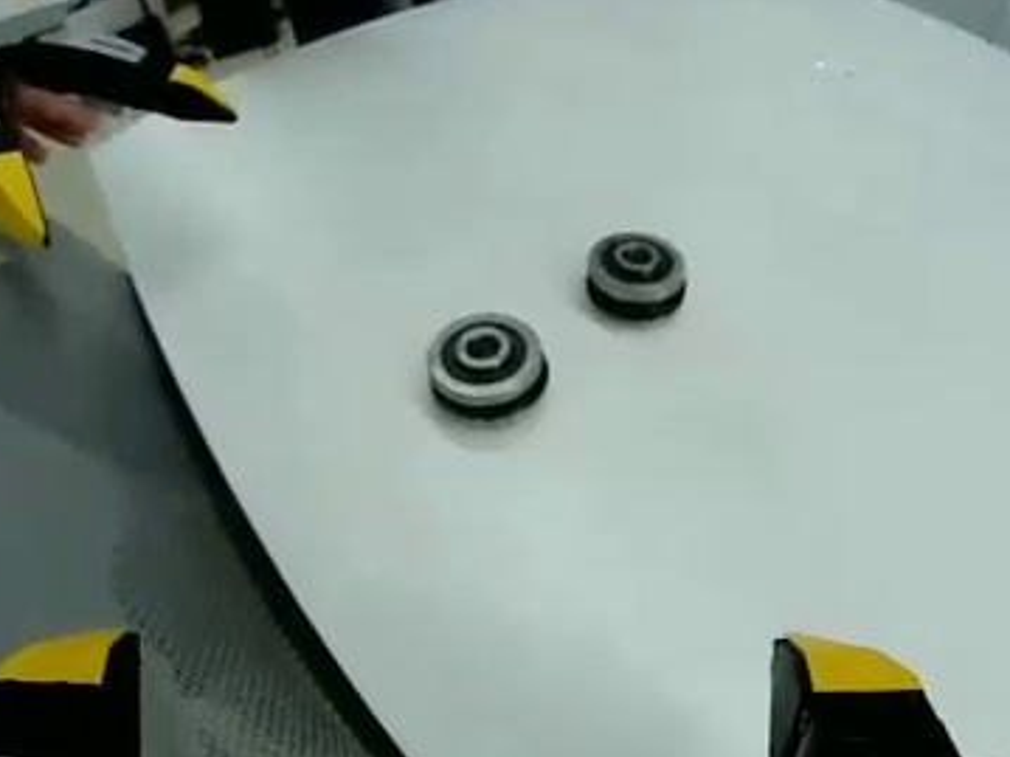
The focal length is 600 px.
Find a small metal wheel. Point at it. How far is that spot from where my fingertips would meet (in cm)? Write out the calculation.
Where the fingertips would meet: pixel (474, 623), depth ≈ 12.5 cm
Small metal wheel: pixel (490, 367), depth ≈ 20.4 cm
Ahead = object depth − fingertip depth = 20.4 − 12.5 = 7.9 cm
Right of the fingertips ≈ 0.8 cm
Down from the fingertips ≈ -5.6 cm
Straight-line distance = √(ahead² + right² + down²) = √(7.9² + 0.8² + (-5.6)²) = 9.7 cm
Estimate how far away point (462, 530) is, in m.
0.186
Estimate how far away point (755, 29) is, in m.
0.513
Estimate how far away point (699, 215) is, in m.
0.286
